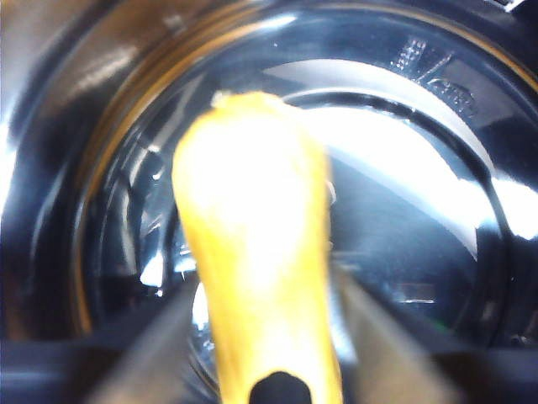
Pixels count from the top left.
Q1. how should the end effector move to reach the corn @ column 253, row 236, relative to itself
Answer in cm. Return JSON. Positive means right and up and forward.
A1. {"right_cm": -0.6, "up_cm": 2.7, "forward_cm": -2.4}

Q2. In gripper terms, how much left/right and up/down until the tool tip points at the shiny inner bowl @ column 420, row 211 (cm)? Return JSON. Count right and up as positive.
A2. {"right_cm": 6.0, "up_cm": 1.1}

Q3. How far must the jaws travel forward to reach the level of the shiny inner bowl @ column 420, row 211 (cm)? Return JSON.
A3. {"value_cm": 3.0}

